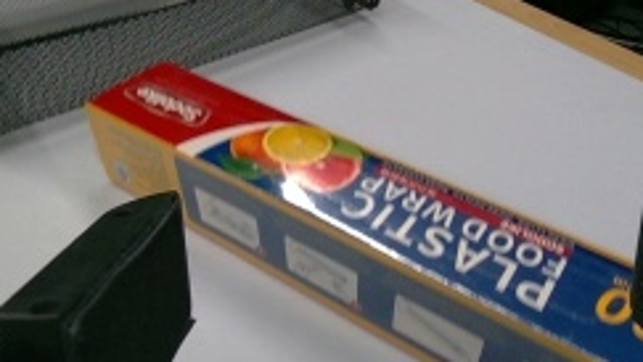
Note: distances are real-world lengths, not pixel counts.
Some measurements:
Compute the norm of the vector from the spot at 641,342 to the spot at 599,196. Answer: 0.150 m.
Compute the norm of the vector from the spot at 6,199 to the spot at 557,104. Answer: 0.337 m.
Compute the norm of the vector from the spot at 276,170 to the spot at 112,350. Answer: 0.176 m.
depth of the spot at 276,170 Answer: 0.245 m.
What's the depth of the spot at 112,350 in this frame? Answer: 0.070 m.
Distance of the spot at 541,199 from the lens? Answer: 0.311 m.
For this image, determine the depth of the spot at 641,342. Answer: 0.179 m.
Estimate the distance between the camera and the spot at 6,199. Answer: 0.310 m.
